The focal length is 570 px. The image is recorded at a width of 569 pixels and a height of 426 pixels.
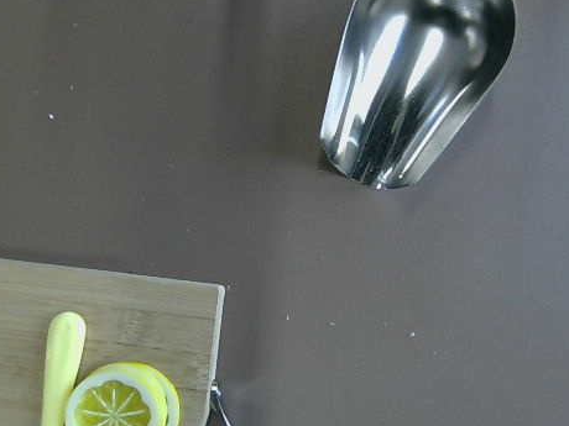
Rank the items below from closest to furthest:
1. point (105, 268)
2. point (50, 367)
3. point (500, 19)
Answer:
1. point (500, 19)
2. point (50, 367)
3. point (105, 268)

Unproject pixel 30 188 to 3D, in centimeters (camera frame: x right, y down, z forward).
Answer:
(-16.9, -1.6, 38.7)

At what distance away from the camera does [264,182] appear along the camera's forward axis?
376 mm

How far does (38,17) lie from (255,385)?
0.935 ft

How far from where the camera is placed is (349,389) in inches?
14.45

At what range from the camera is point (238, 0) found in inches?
15.01

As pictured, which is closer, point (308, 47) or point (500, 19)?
point (500, 19)

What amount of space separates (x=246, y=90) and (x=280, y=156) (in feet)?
0.161

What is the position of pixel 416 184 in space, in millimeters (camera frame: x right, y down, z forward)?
(86, -18, 368)

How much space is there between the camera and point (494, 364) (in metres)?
0.361

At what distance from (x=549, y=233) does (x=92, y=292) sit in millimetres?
293

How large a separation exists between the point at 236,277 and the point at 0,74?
0.210m

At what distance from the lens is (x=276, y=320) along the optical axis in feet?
1.221

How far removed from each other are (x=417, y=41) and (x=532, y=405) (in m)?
0.240

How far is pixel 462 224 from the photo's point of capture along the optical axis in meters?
0.365

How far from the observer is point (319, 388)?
36.8 centimetres

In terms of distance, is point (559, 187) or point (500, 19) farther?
point (559, 187)

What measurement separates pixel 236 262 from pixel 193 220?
0.040 m

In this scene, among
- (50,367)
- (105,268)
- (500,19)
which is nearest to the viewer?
(500,19)

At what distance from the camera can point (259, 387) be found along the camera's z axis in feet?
1.218

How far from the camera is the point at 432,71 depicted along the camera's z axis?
0.344m

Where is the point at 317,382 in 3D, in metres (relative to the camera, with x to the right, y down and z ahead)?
(0.021, 0.109, 0.369)

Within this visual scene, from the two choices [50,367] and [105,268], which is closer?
[50,367]
